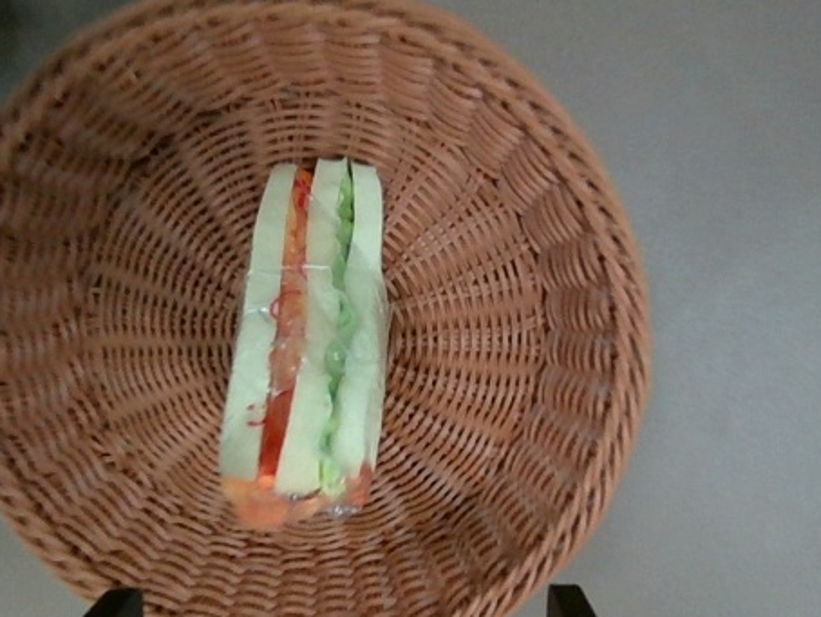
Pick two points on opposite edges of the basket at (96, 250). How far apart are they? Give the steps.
True size: about 27.9 cm
Opposite edges: (50, 568), (536, 81)
Apparent size = sqrt((536 - 50)^2 + (568 - 81)^2) = 688 px
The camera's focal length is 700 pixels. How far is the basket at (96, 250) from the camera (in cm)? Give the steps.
Depth = focal length * true size / apparent size = 700 * 27.9 / 688 = 28.4 cm
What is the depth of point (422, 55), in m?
0.267
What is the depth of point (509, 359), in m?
0.325
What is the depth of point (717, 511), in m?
0.352
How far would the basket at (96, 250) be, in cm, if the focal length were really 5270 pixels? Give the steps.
Depth = focal length * true size / apparent size = 5270 * 27.9 / 688 = 213.7 cm
